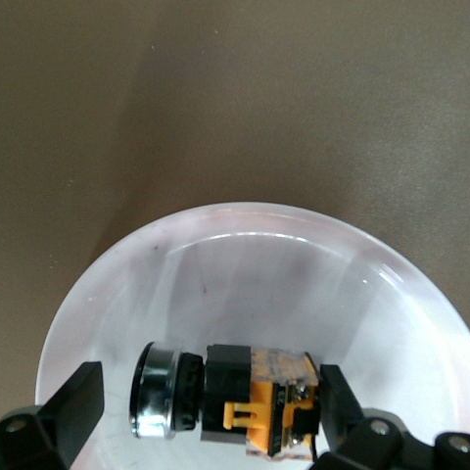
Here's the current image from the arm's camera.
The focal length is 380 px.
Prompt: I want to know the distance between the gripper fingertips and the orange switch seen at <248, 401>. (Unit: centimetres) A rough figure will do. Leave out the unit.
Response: 4

